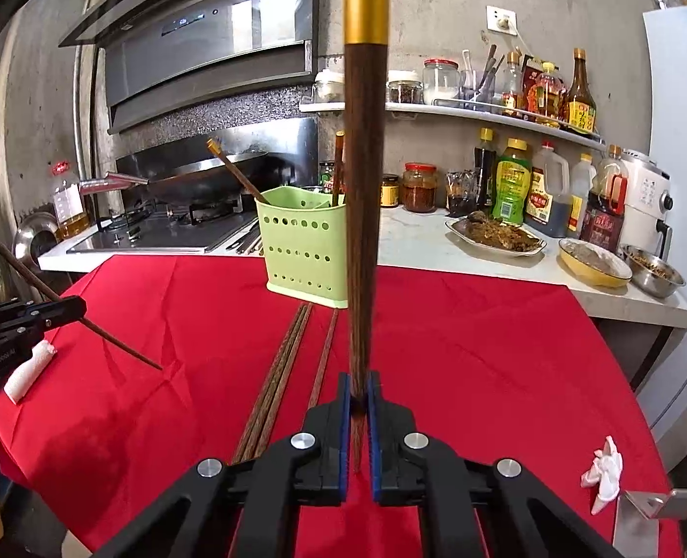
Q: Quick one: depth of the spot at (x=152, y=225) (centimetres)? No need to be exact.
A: Approximately 77 centimetres.
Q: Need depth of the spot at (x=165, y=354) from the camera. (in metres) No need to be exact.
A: Close to 0.31 metres.
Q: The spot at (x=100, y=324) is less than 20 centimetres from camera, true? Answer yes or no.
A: No.
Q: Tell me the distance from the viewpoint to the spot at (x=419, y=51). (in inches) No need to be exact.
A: Looks like 25 inches.
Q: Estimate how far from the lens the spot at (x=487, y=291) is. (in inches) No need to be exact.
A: I'd estimate 16 inches.
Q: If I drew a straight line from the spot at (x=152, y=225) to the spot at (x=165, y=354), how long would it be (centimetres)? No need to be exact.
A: Looks like 65 centimetres.
